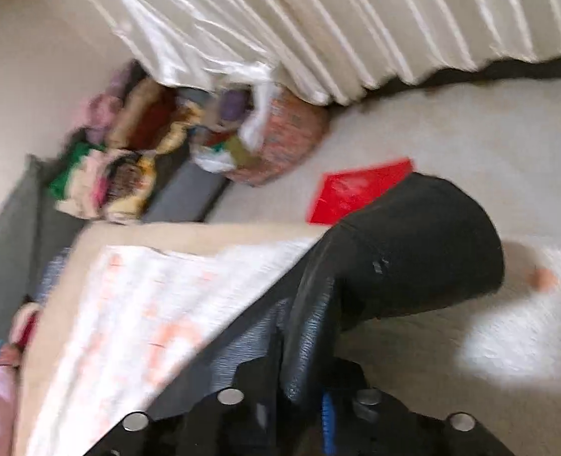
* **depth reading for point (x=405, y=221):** 100 millimetres
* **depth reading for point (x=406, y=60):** 932 millimetres
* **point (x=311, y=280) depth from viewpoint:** 99 millimetres
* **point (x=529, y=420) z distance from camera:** 70 millimetres
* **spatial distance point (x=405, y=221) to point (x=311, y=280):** 38 millimetres
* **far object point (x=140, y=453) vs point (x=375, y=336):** point (x=375, y=336)
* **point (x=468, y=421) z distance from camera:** 55 millimetres
